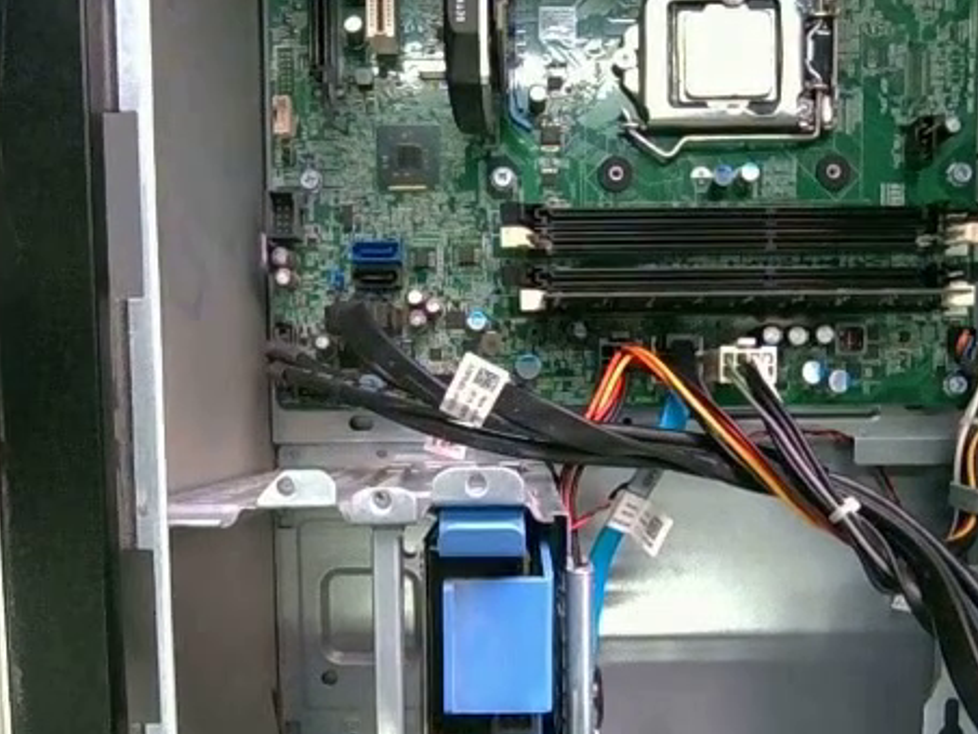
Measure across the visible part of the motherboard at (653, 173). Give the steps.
Real span ≈ 24.3 cm
Endpoints: (271, 173), (974, 173)
Span in pixels = 974 - 271 = 703 px
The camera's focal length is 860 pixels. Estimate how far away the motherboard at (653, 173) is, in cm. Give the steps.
Distance = focal length * real span / span in pixels = 860 * 24.3 / 703 = 29.7 cm
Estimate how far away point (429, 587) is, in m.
0.17
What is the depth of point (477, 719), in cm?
17.0
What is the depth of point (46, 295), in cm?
14.3
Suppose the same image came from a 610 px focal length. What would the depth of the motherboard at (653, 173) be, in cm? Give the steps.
Distance = focal length * real span / span in pixels = 610 * 24.3 / 703 = 21.1 cm
